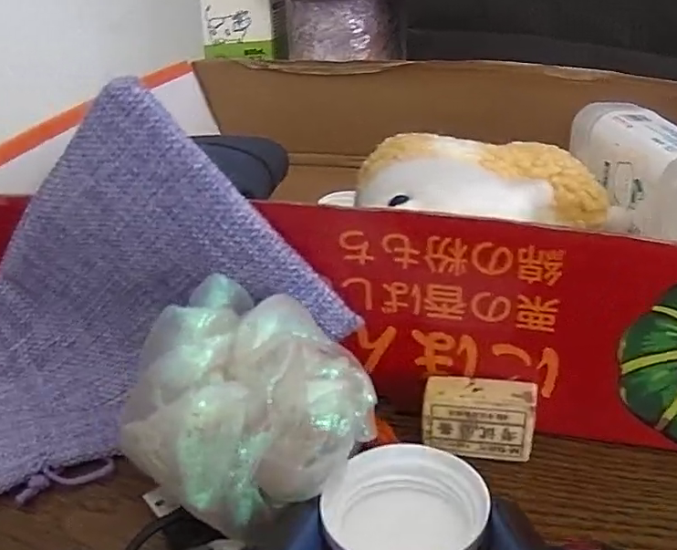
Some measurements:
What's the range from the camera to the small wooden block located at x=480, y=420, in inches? approximately 7.2in
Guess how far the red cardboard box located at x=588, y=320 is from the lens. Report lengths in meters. approximately 0.171m
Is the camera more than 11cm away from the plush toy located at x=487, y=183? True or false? true
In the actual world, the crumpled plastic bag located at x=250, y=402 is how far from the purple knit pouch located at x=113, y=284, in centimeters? approximately 8.4cm
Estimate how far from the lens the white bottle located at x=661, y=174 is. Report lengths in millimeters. approximately 236mm
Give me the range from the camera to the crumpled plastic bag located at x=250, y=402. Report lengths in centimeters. approximately 14.0cm
